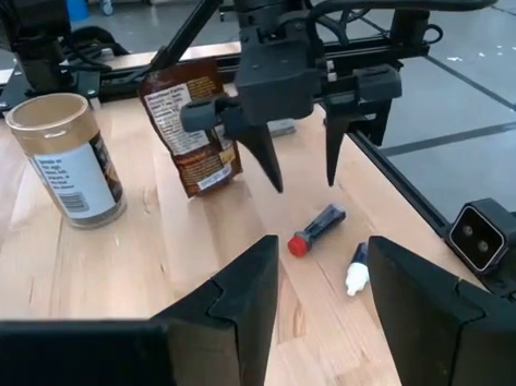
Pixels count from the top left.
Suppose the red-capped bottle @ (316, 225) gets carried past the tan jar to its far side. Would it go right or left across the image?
Left
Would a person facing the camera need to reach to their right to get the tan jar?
Yes
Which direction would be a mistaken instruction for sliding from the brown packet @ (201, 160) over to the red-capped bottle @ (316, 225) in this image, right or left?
Left
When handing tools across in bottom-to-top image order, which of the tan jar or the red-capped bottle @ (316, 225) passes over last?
The tan jar
